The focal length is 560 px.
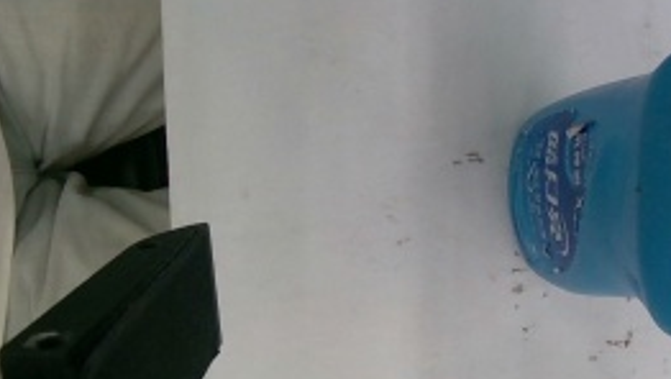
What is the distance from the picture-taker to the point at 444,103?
0.295 m

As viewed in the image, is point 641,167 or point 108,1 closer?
point 641,167

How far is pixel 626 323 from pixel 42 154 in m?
0.461

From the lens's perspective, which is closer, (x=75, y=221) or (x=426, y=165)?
(x=426, y=165)

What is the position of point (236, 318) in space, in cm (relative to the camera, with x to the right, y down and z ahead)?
(-5.1, 6.9, 30.3)

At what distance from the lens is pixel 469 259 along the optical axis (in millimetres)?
292

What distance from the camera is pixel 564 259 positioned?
0.215 meters

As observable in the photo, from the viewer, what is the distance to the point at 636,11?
11.29 inches

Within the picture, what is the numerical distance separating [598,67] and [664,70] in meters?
0.166

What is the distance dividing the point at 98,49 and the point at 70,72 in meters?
0.028

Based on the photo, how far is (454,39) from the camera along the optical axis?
11.62 inches

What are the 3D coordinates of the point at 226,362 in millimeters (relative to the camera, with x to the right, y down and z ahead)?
(-57, 93, 303)

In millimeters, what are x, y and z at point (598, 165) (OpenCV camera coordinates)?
(84, -8, 170)

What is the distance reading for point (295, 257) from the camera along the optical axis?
11.83 inches

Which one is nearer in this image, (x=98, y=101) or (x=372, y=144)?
(x=372, y=144)

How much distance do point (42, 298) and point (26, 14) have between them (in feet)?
0.677

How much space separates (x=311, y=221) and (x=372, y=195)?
1.39 inches

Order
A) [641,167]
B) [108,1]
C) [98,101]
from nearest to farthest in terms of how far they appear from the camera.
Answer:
[641,167], [108,1], [98,101]

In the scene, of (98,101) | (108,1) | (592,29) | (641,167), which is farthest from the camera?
(98,101)

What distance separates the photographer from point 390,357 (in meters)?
0.295

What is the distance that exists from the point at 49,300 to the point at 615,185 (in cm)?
41.5

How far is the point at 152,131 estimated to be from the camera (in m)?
0.549

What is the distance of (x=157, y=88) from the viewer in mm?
479
